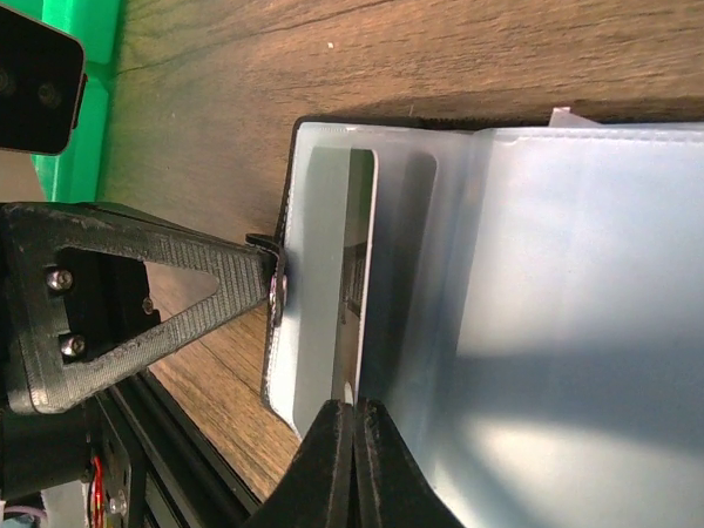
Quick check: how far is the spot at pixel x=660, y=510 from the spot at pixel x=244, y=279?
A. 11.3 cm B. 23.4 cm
A.

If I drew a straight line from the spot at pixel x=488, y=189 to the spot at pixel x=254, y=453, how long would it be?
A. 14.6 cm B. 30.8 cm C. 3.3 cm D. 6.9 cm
A.

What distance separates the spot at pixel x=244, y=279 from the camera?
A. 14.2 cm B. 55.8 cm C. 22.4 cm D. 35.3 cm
A.

